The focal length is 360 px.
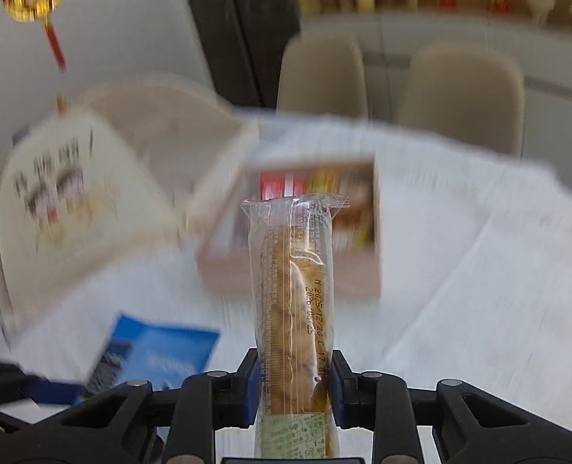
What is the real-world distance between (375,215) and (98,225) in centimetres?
42.9

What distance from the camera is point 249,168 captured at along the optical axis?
21.04 inches

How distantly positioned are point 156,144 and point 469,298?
0.908 metres

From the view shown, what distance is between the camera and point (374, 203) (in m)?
0.420

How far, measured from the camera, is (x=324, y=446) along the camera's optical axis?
0.108 m

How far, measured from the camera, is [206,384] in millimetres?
86

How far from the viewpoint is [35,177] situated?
0.521 meters

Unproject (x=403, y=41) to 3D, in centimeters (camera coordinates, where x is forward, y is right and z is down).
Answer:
(120.9, 43.9, -74.2)

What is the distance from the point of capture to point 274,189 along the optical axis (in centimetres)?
48.1

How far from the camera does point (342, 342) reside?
342 mm

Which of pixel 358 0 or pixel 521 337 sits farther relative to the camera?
pixel 358 0

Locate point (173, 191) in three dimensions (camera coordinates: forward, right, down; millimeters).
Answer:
(698, -223, -83)

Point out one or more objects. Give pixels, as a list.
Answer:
- long clear-wrapped biscuit bar (293, 303)

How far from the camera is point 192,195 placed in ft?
1.962

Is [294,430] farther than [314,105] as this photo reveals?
No

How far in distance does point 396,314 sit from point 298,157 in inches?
15.41

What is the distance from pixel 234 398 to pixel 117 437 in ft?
0.123

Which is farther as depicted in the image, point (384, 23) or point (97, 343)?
point (384, 23)
